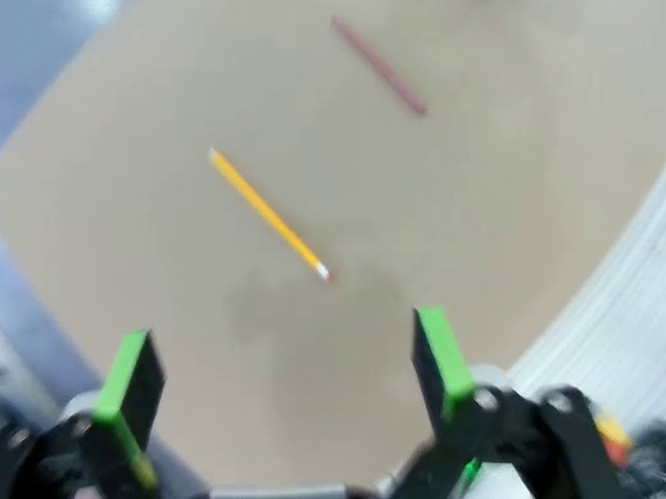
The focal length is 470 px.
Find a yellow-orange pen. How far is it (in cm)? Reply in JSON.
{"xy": [222, 166], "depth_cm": 47.9}
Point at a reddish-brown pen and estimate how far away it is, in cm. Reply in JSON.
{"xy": [340, 25], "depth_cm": 47.5}
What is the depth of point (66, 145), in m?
0.517
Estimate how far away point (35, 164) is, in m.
0.523
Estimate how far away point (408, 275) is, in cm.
44.2
